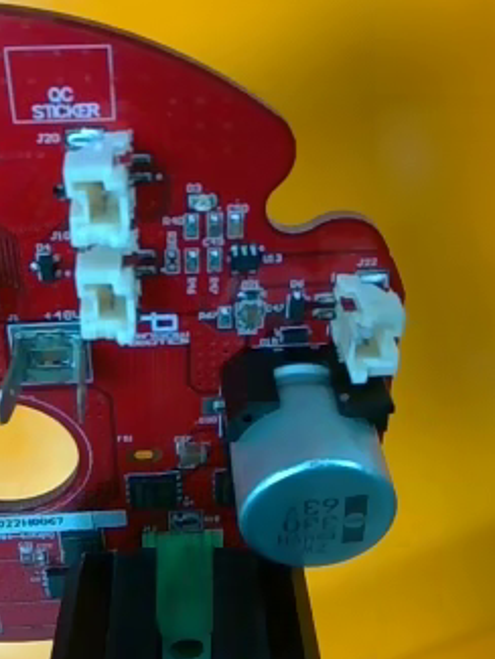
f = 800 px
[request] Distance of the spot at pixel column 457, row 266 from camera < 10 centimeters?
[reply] no
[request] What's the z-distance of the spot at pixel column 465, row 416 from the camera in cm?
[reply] It's 26.3 centimeters away.
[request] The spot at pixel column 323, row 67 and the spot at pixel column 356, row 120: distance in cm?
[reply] approx 1.8 centimeters
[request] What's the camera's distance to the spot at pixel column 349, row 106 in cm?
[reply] Close to 21.5 centimeters.
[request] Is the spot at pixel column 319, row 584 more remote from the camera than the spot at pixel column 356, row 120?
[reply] yes
